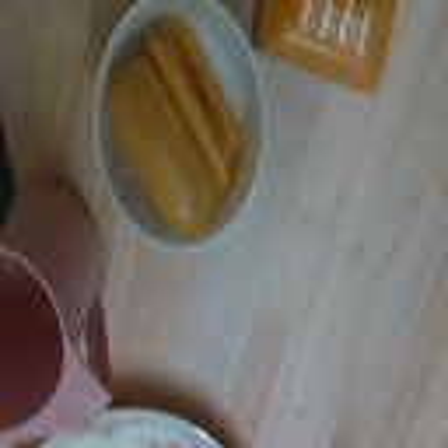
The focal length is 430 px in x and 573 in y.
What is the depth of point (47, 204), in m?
0.317
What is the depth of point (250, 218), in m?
0.341
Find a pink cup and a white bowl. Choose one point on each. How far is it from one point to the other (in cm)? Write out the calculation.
Pink cup: pixel (50, 274), depth ≈ 27.3 cm
White bowl: pixel (232, 61), depth ≈ 32.3 cm
Offset in the image plane ≈ 16.2 cm
Depth offset = 32.3 − 27.3 = 5.0 cm
Distance = √(offset in the image plane² + depth offset²) = √(16.2² + 5.0²) = 17.0 cm
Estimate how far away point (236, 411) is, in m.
0.371
